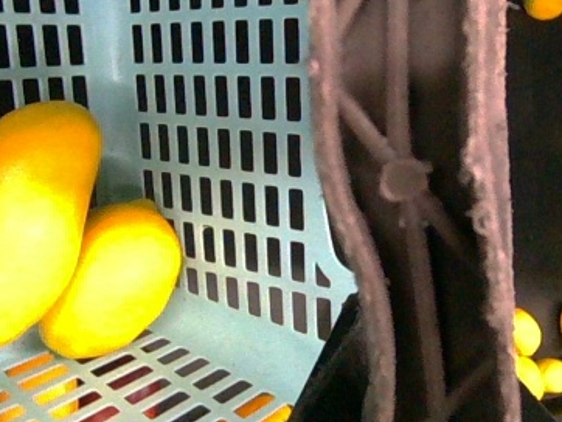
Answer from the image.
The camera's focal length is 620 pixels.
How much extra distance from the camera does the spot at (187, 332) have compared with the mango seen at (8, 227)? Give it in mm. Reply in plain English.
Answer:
Close to 85 mm.
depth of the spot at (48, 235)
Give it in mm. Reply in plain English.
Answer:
Its depth is about 253 mm.
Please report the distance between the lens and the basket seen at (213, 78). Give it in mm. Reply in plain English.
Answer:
Approximately 291 mm.
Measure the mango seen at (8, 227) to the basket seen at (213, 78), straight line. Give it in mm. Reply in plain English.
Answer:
Just about 109 mm.
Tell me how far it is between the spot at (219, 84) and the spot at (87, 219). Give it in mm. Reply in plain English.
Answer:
Best guess: 90 mm.
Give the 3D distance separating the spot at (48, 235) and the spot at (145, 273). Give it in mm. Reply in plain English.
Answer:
About 65 mm apart.
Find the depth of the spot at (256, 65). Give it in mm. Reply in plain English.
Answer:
Looks like 274 mm.
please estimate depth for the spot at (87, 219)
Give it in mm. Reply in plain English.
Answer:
Roughly 303 mm.
